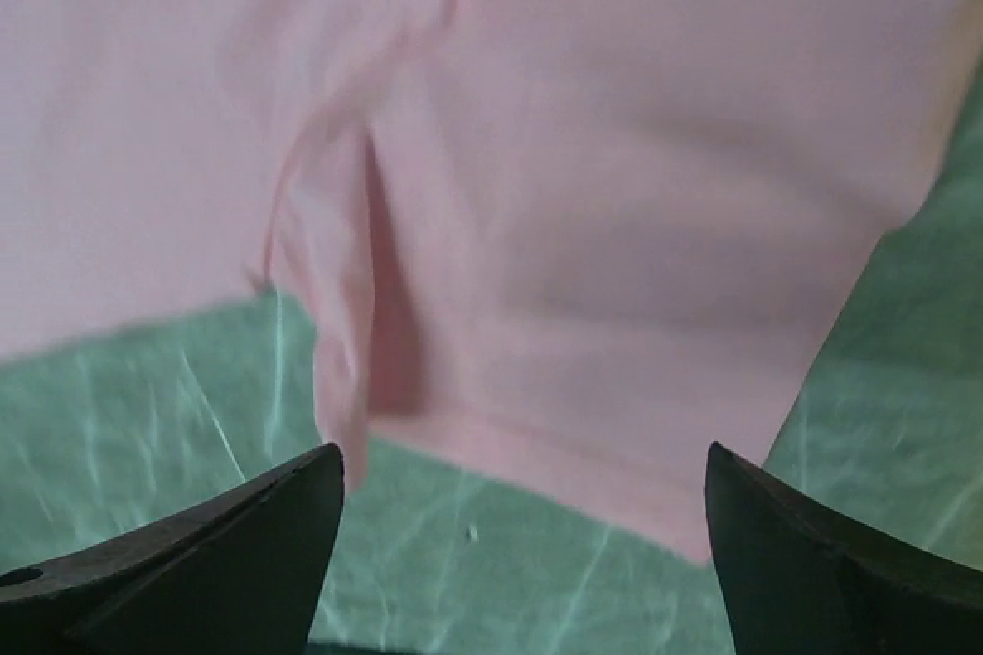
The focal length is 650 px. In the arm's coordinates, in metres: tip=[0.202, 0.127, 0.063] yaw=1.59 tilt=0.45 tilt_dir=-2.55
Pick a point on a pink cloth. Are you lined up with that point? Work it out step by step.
Pink cloth: pixel (572, 223)
Going straight down, the gripper lands at: (574, 359)
Error right in the image ≈ -0.001 m
Error up in the image ≈ 0.041 m
Image right, in the arm's axes = (cos(yaw), sin(yaw)) = (cos(1.59), sin(1.59)) = (-0.019, 1.000)
Image up, in the arm's axes = (-sin(yaw), cos(yaw)) = (-1.000, -0.019)
Move = error right × image right + error up × image up = -0.001 × (-0.019, 1.000) + 0.041 × (-1.000, -0.019) = (-0.041, -0.002) m
Goal = tip + move = (0.202, 0.127) + (-0.041, -0.002) = (0.161, 0.125) m
Distance to move = √((-0.041)² + (-0.002)²) = 0.041 m
Lined up (within 0.02 m)? 0.041 ≥ 0.02, so no
